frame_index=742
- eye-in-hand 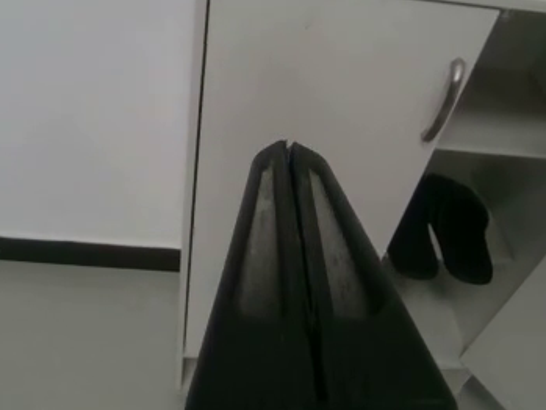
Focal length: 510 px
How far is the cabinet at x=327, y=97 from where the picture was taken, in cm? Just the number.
48.9
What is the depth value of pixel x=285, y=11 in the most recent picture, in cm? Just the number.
42.1
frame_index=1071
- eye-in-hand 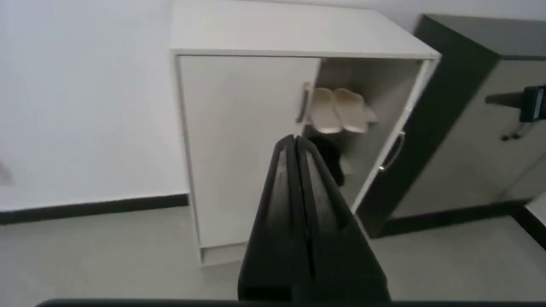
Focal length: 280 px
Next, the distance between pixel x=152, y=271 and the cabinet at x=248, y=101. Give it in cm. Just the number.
76.2
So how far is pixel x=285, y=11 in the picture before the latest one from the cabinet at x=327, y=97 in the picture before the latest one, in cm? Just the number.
9.9
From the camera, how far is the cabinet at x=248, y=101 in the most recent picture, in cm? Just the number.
53.7
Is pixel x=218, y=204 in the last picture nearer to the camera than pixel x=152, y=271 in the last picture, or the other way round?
pixel x=218, y=204 in the last picture
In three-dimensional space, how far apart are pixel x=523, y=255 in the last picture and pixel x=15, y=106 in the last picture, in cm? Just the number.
201.1
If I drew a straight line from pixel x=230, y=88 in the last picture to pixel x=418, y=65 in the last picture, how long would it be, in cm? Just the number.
41.0
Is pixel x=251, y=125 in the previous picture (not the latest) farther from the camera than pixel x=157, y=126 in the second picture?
No
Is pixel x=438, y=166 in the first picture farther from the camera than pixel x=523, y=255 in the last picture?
No
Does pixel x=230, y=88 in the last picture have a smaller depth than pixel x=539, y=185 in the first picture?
Yes
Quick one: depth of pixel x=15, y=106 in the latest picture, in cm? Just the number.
74.3
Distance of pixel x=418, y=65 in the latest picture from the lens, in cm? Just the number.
60.6
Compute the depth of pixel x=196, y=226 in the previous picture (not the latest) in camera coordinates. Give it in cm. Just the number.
59.4
